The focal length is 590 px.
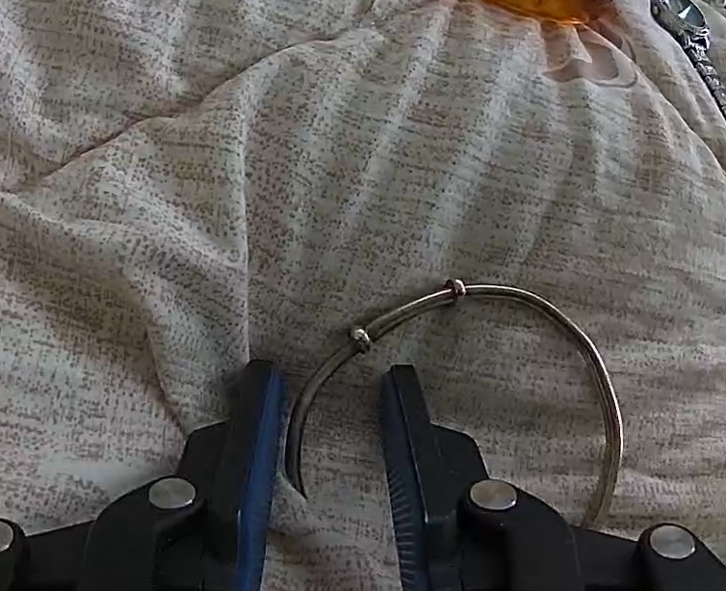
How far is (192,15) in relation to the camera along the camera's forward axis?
10.2 centimetres

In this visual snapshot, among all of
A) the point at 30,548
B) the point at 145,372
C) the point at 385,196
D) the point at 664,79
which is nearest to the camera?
the point at 30,548

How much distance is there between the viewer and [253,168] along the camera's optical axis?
0.100 m

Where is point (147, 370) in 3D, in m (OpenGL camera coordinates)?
(-0.033, -0.012, -0.087)

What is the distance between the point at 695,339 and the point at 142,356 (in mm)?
118

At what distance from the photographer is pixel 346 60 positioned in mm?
110

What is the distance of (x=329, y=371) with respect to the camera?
0.104m

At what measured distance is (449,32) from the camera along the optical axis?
119 millimetres

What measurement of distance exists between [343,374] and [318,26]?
0.068m

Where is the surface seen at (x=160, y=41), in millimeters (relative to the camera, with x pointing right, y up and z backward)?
(-38, 47, -99)

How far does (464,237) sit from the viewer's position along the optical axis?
11.3 cm

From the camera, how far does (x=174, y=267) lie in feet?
0.293

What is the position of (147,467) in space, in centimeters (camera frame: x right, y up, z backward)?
(-3.2, -2.7, -8.4)

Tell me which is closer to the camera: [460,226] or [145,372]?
[145,372]

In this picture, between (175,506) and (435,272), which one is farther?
(435,272)

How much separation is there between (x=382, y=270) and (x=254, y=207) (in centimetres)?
2.6

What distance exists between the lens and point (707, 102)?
14.5 cm

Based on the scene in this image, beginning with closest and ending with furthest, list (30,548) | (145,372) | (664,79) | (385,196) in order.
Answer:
1. (30,548)
2. (145,372)
3. (385,196)
4. (664,79)

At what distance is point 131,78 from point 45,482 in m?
0.071

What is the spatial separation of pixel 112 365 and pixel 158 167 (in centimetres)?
3.4

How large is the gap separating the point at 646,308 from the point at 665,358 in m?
0.012

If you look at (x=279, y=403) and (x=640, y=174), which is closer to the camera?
(x=279, y=403)

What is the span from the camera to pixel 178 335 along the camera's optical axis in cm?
8.9
